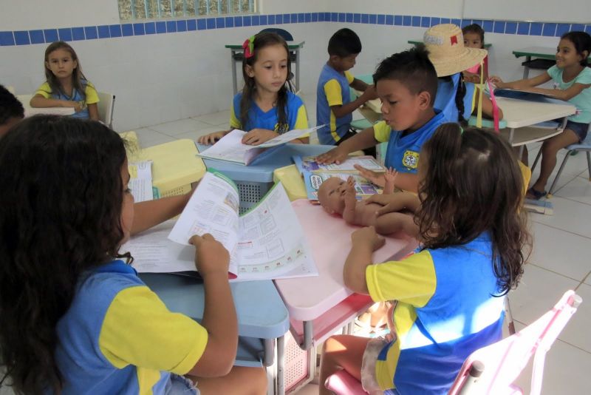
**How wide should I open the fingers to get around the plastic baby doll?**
Approx. 0.17 m

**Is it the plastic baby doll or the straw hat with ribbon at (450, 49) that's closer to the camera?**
The plastic baby doll

